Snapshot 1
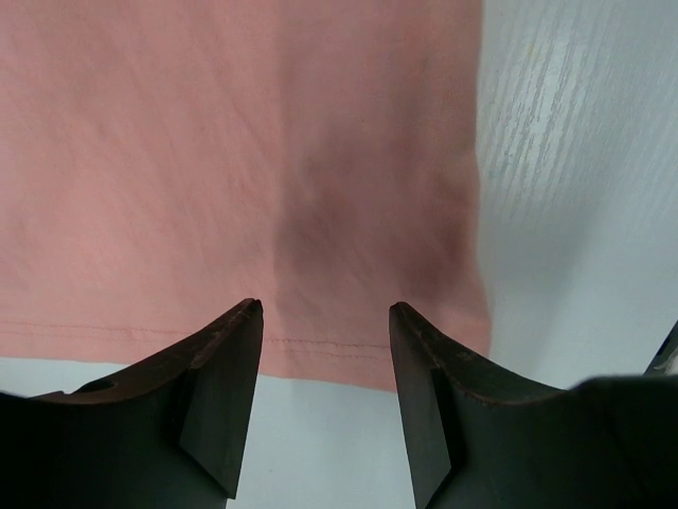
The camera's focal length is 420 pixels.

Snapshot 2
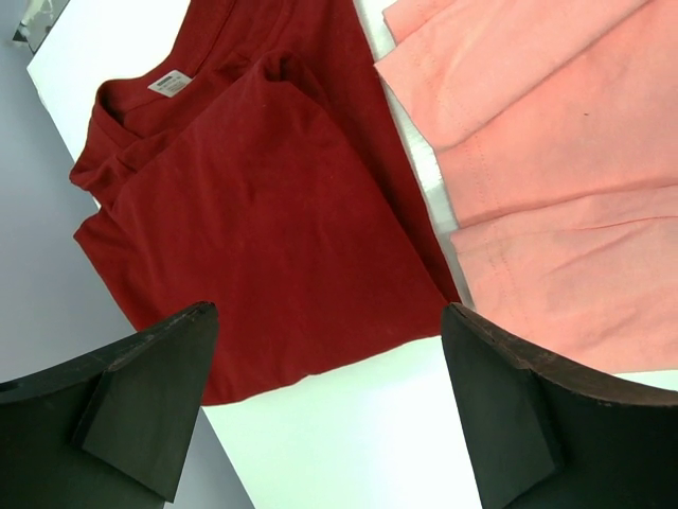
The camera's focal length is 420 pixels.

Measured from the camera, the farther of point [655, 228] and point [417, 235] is point [417, 235].
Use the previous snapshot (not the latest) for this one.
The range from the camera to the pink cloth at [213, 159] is 14 centimeters.
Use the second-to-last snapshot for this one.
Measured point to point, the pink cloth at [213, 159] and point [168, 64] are 3 centimeters apart.
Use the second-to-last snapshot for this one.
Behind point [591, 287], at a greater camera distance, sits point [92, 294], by 4 centimeters.
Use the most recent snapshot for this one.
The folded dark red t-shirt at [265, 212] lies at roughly 27 centimeters from the camera.
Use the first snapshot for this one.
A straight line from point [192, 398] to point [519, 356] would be 13 centimeters long.
